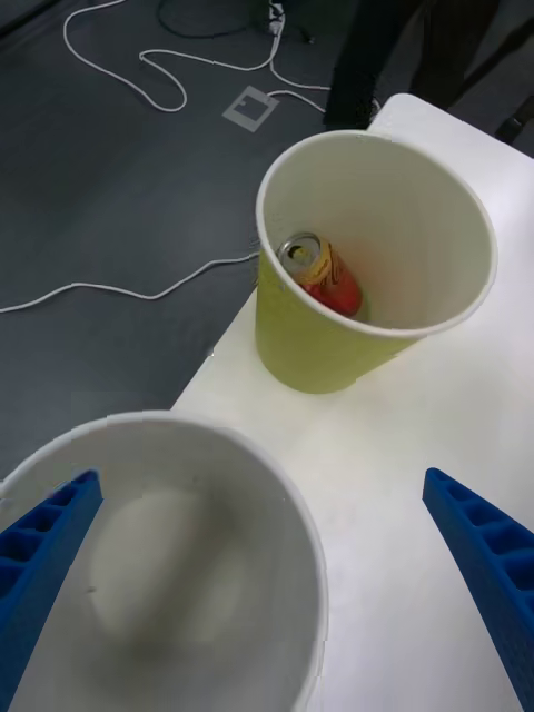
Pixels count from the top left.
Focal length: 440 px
How far is point (186,40) from me, looking through this camera?
Answer:
188.8 centimeters.
How far does the camera sit from the gray bin at (167,556)?
Answer:
44.8 centimeters.
Verify: point (313,672) has smaller depth from the camera than point (174,624).
Answer:
Yes.
which one closer to camera, point (492,340) or the green bin at (300,357)?
Answer:
The green bin at (300,357).
Measure the green bin at (300,357) to point (267,152), straight line.
Answer:
149.5 centimeters.
So how far is the gray bin at (167,556) from point (82,439)?
Answer:
22.1 centimeters.
distance from camera to the can at (322,274)?
Answer:
48.0 centimeters.
